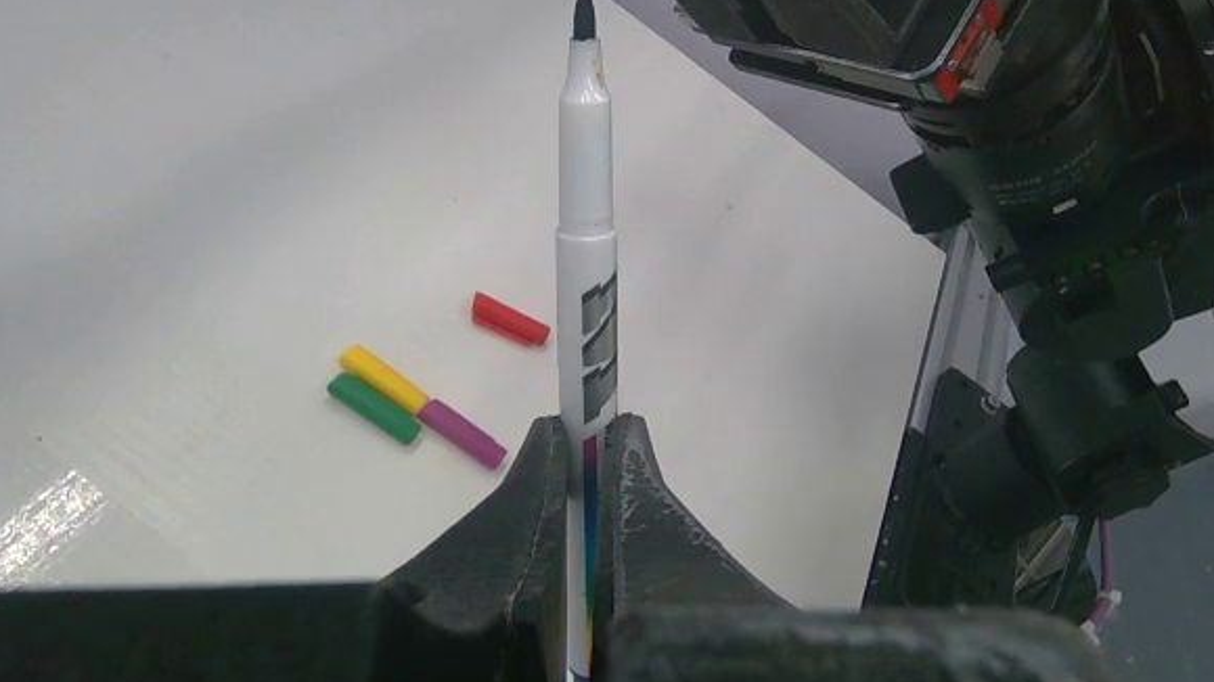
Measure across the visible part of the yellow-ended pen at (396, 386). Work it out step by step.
True span ≈ 4.1 cm
Opposite edges: (346, 353), (425, 405)
Apparent span = √((425 - 346)² + (405 - 353)²) = 95 px
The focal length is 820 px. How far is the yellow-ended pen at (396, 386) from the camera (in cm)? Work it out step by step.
Depth = focal length · true span / apparent span = 820 · 4.1 / 95 = 35.4 cm
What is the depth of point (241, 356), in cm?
33.7
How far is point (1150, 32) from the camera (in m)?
0.212
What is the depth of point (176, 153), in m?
0.382
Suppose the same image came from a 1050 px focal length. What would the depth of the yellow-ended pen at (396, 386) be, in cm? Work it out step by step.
Depth = focal length · true span / apparent span = 1050 · 4.1 / 95 = 45.3 cm
